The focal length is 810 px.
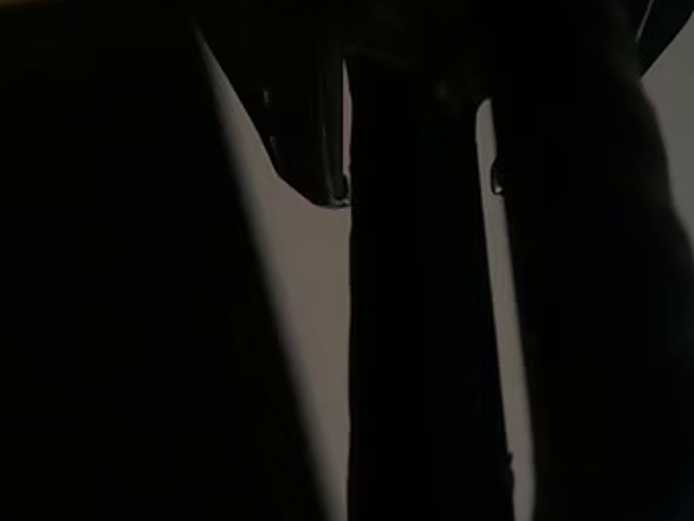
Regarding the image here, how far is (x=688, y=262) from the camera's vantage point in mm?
52

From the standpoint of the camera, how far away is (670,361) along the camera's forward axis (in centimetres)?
4.6

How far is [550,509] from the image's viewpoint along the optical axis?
0.05 meters

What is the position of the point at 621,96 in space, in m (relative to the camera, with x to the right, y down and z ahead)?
(0.019, -0.011, 0.056)

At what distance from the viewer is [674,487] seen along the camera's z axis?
4.2 cm

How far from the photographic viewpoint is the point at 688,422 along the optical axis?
0.142 feet

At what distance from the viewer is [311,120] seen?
76mm

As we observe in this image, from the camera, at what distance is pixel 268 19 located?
0.225ft

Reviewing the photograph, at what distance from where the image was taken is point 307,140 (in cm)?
7.8

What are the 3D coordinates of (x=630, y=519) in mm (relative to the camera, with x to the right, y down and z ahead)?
(16, 14, 43)

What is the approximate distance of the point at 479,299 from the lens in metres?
0.06
